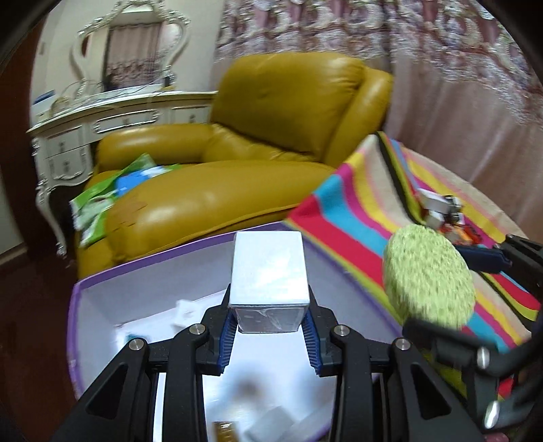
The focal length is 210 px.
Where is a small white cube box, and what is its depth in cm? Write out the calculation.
Pixel: (268, 289)
Edge pixels: (231, 282), (307, 281)
Apparent span = √((307 - 231)² + (282 - 281)²) = 76 px
True span ≈ 3.3 cm
Depth = focal length × true span / apparent span = 210 × 3.3 / 76 = 9.1 cm
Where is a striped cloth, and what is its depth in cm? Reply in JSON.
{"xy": [351, 217], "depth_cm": 32.7}
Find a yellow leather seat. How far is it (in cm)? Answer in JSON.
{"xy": [289, 115], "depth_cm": 49.2}
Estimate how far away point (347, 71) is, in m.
0.40
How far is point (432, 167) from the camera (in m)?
0.47
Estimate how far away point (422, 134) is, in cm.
46.3
